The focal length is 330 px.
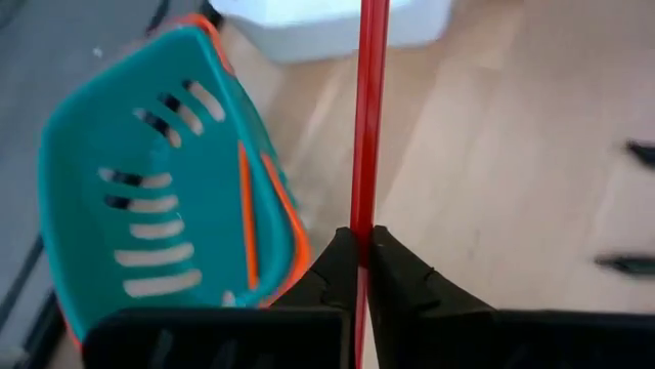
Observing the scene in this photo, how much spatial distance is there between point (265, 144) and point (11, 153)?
1.965 metres

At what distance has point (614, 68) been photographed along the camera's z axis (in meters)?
0.247

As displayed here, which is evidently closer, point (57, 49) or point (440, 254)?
point (440, 254)

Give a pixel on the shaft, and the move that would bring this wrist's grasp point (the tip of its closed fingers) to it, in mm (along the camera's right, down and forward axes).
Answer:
(360, 221), offset (-1, -9, -11)

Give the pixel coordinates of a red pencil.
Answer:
(365, 103)

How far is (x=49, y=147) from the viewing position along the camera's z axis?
0.248 meters

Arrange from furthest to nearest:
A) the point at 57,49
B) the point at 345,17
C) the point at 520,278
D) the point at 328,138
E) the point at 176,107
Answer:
1. the point at 57,49
2. the point at 176,107
3. the point at 328,138
4. the point at 345,17
5. the point at 520,278

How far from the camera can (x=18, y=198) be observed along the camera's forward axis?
1459 millimetres

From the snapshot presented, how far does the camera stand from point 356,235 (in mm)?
99

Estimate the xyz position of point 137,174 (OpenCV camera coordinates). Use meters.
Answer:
(-0.185, -0.013, 0.316)

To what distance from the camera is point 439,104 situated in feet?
0.906

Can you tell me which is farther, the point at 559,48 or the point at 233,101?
the point at 559,48

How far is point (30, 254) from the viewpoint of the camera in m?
1.365

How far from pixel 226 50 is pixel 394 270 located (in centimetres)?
34.2

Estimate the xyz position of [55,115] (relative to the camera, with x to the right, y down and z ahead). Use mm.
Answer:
(-215, -57, 257)

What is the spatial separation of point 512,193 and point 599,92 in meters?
0.100

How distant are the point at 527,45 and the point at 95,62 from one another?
5.956 feet

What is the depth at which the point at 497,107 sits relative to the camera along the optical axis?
263 millimetres

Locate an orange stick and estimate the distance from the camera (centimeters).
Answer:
[246, 209], 29.5 centimeters

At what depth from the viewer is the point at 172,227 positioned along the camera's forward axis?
0.311 metres
